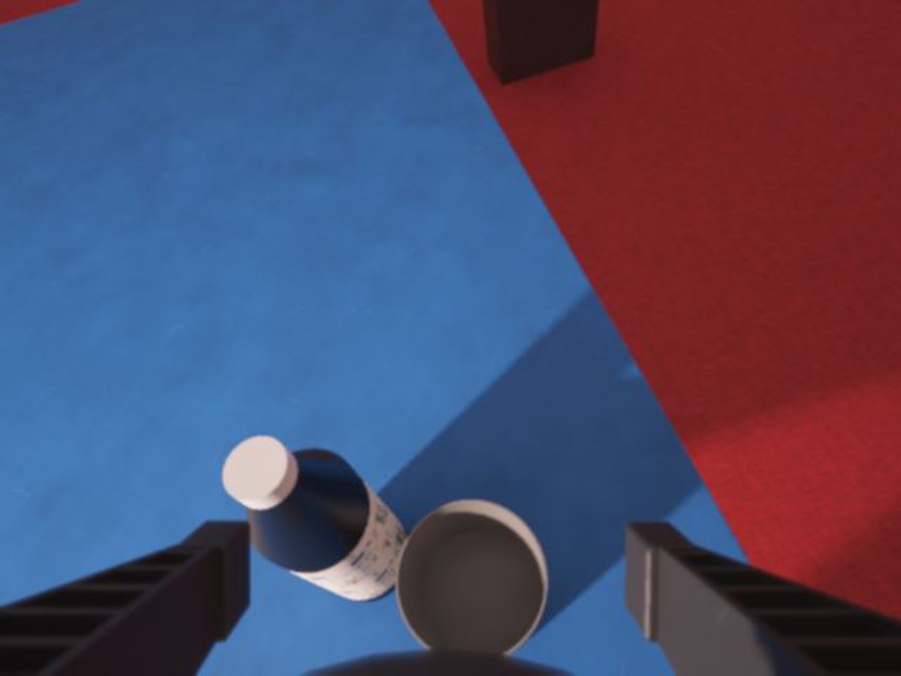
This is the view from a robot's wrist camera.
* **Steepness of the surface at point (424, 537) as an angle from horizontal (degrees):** 88°
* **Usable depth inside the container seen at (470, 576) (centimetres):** 6.4 cm
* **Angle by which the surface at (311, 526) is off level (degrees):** 64°
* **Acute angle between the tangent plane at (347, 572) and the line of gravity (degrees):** 0°
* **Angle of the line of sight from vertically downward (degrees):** 33°
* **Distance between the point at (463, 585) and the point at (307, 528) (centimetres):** 16.5 cm
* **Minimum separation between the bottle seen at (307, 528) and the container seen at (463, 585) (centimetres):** 0.9 cm
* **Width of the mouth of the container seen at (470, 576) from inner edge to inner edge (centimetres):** 8.9 cm
